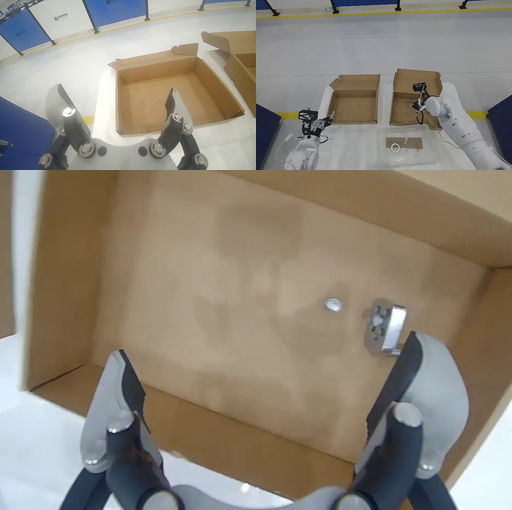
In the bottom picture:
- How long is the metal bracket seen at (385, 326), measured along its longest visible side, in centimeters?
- The actual length of the metal bracket seen at (385, 326) is close to 4 cm.
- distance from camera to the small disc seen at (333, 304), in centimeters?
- The range from the camera to the small disc seen at (333, 304) is 21 cm.
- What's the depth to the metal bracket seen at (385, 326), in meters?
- Looking through the camera, the metal bracket seen at (385, 326) is about 0.20 m away.
